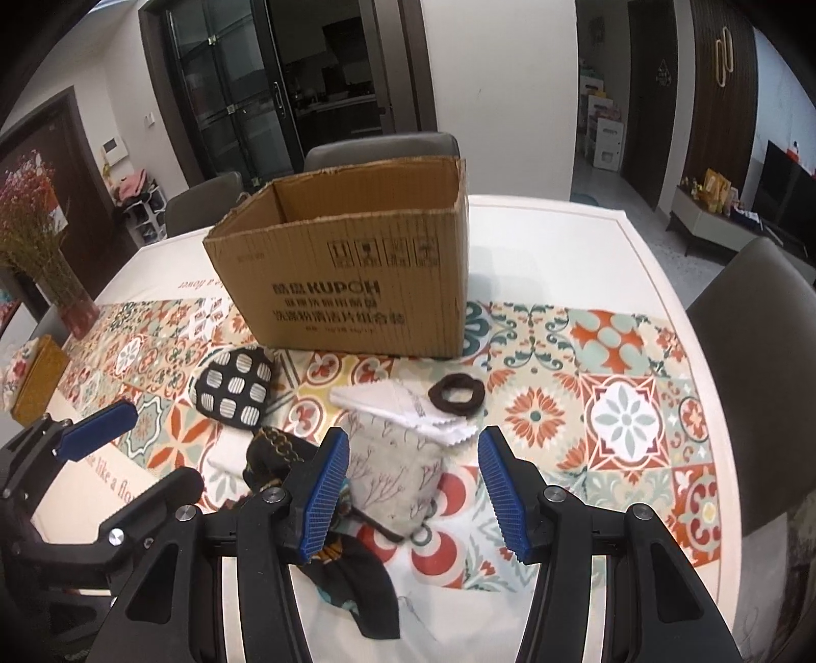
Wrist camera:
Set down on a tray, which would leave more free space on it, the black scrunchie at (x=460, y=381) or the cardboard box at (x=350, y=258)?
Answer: the black scrunchie
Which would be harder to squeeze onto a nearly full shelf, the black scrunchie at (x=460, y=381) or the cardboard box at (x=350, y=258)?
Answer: the cardboard box
